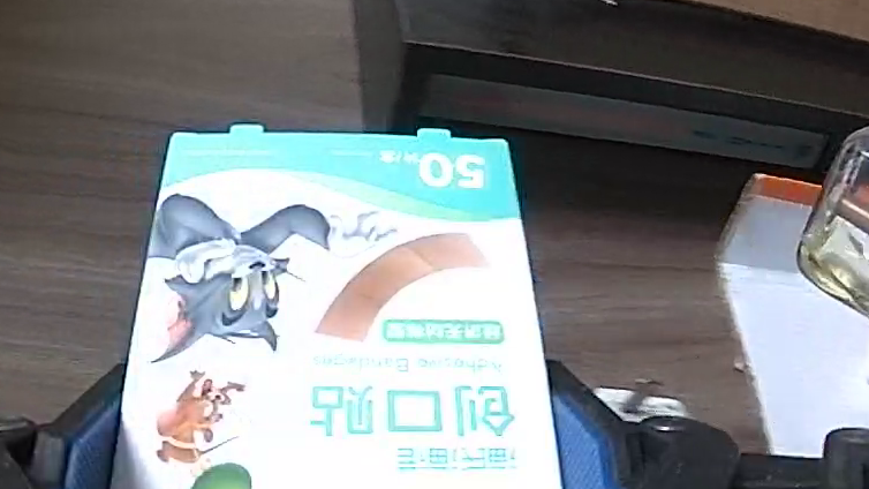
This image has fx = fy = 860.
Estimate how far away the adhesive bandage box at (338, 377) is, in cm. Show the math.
Physical size: about 6.5 cm
Edges: (126, 375), (545, 380)
Size in the image = sqrt((545 - 126)^2 + (380 - 375)^2) = 419 px
Distance = focal length * physical size / size in the image = 860 * 6.5 / 419 = 13.3 cm
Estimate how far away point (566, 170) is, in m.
0.391
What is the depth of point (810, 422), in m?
0.291
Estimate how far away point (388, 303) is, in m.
0.139
